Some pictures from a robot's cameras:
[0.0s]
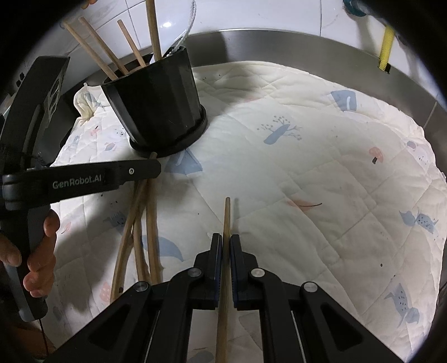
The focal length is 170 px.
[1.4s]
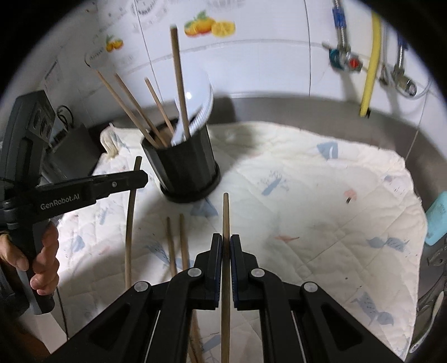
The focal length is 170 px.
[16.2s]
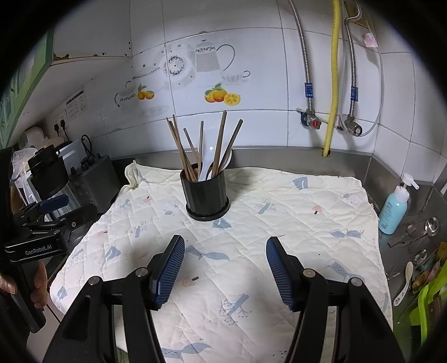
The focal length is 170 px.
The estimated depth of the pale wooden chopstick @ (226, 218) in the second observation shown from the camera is 139 millimeters.
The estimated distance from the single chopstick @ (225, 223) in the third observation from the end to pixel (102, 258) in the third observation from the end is 134 millimeters.
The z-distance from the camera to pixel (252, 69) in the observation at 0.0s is 216 millimeters.
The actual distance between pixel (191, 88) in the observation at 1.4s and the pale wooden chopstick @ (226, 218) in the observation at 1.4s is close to 222 millimeters.
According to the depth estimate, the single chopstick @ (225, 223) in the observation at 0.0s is 135 millimeters from the camera.
